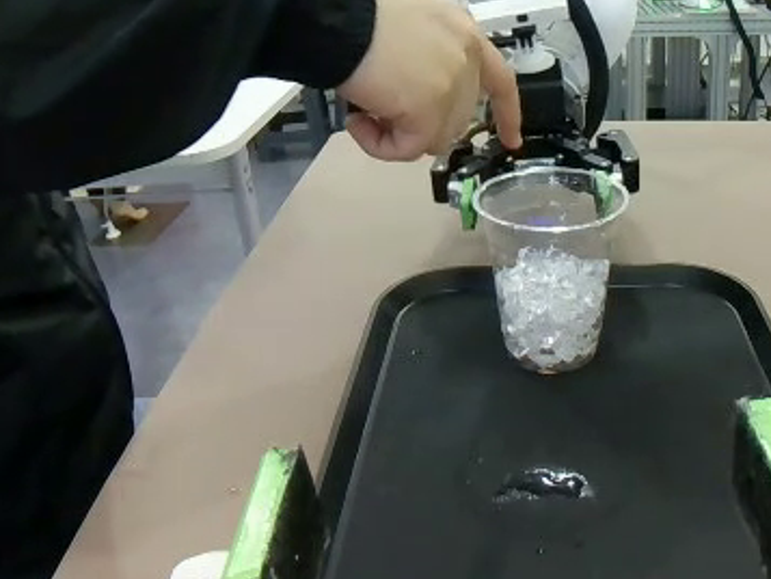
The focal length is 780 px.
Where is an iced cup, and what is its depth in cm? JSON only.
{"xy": [547, 288], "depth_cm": 43.7}
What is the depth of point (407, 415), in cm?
44.3
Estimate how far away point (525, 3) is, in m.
0.574
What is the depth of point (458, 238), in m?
0.656
